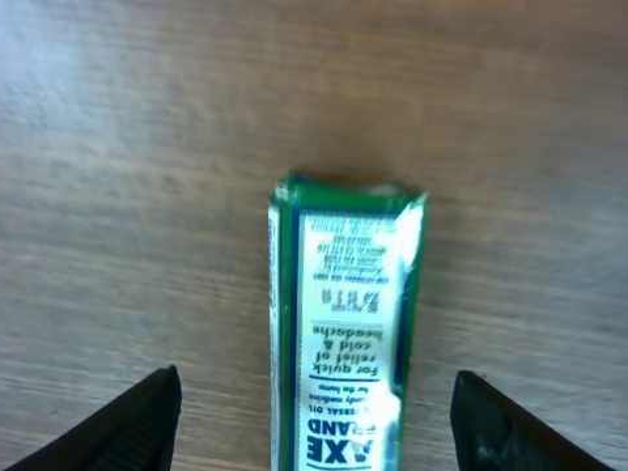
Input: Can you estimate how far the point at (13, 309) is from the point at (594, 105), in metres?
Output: about 0.178 m
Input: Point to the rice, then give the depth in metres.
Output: rice not visible
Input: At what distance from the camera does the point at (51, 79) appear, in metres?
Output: about 0.115 m
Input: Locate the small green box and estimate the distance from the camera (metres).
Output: (344, 313), 0.096 m
